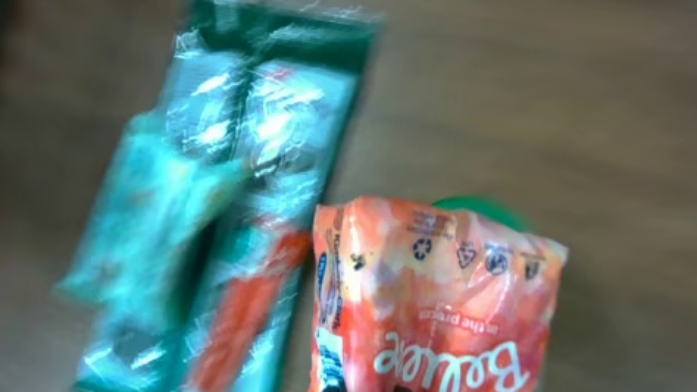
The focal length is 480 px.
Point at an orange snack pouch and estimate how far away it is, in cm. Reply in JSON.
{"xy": [437, 287], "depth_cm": 9.7}
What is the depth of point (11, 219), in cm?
36.7
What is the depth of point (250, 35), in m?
0.327
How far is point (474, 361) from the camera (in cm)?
10.1
